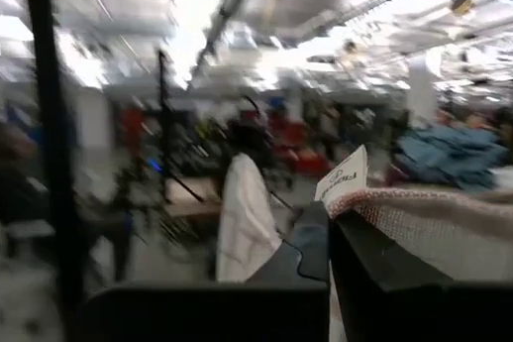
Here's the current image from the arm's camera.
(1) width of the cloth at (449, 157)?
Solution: 1.1 ft
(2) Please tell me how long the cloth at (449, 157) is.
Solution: close to 2.0 ft
